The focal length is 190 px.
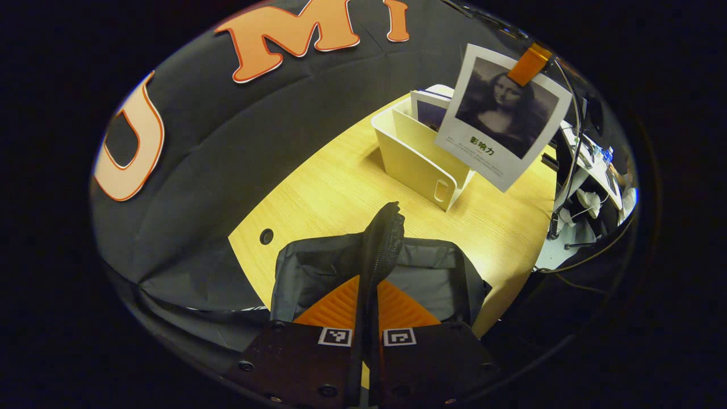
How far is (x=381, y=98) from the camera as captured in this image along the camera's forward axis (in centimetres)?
61.2

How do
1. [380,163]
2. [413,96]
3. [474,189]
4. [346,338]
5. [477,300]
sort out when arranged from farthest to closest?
[380,163]
[474,189]
[413,96]
[477,300]
[346,338]

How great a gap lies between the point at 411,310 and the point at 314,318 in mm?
55

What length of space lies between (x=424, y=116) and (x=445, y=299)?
18.35 inches

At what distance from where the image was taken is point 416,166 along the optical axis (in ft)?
1.20

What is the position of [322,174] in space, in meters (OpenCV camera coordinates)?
(-0.130, -0.122, 0.560)

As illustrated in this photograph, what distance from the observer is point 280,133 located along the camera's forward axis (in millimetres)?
429

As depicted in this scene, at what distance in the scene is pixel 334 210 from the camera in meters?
0.48

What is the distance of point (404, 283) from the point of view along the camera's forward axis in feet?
1.09

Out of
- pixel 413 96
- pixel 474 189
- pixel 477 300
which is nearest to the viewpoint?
pixel 477 300

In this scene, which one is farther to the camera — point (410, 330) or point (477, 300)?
point (477, 300)

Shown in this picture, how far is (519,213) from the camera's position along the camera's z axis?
369mm

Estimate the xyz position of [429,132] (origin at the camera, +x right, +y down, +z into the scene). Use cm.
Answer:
(14.7, -19.1, 35.4)

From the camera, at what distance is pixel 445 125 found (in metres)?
0.26

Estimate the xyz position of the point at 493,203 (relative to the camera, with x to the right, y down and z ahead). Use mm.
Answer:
(355, -16, 403)

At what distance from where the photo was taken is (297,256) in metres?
0.36

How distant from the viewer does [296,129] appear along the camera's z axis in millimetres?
464

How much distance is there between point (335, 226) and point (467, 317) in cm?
38.9

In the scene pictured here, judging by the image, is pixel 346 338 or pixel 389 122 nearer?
pixel 346 338

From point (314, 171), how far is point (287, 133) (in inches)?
6.73

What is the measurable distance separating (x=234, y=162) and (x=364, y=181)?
0.37m

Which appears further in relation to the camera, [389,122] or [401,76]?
[401,76]

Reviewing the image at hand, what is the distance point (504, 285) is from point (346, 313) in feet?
1.40
